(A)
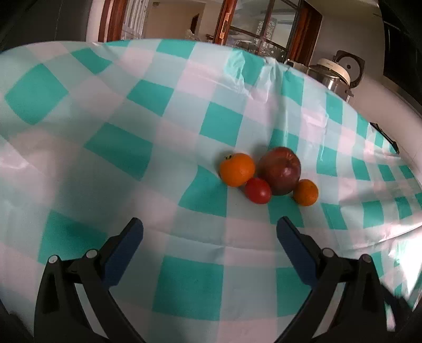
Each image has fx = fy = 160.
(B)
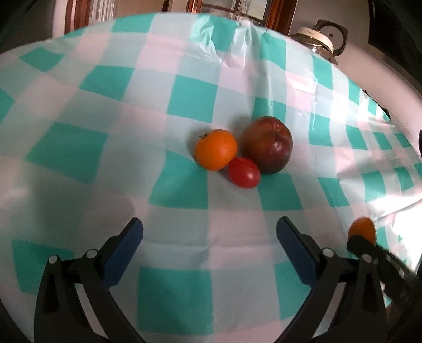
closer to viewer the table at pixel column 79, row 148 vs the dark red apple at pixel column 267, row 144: the table
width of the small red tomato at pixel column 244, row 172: 37 mm
